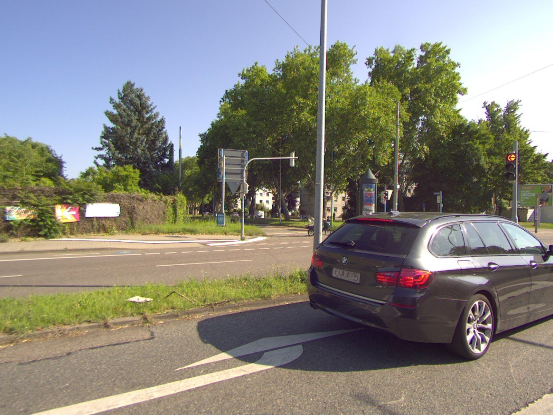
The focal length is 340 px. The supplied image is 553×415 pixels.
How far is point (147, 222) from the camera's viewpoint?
20.6m

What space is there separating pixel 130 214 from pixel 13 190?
20.7 feet

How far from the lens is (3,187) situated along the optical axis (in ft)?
47.7

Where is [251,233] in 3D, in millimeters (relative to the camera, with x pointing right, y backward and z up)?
(-1644, -22146, -1653)

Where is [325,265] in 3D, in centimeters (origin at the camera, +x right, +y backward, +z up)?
(55, -386, -63)

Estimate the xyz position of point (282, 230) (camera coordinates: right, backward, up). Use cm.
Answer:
(43, -2646, -169)

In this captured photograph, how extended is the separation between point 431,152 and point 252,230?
113 feet

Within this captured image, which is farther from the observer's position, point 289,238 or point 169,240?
point 289,238

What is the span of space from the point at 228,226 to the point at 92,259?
13508 millimetres

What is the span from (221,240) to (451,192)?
3965 centimetres

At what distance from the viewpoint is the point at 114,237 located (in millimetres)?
16101

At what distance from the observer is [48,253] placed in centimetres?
1099

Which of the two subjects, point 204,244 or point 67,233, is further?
point 67,233

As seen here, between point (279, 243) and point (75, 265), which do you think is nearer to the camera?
point (75, 265)

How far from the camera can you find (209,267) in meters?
8.56

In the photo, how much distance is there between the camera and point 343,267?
3880mm

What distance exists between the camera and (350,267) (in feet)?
11.9

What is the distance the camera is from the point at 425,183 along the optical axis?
48727mm

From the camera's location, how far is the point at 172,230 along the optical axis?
67.7ft

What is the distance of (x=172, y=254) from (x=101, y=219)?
9796mm

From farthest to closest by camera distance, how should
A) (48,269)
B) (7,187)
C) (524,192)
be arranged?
1. (524,192)
2. (7,187)
3. (48,269)

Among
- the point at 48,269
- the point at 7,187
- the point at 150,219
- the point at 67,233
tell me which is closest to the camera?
the point at 48,269

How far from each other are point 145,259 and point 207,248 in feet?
12.3
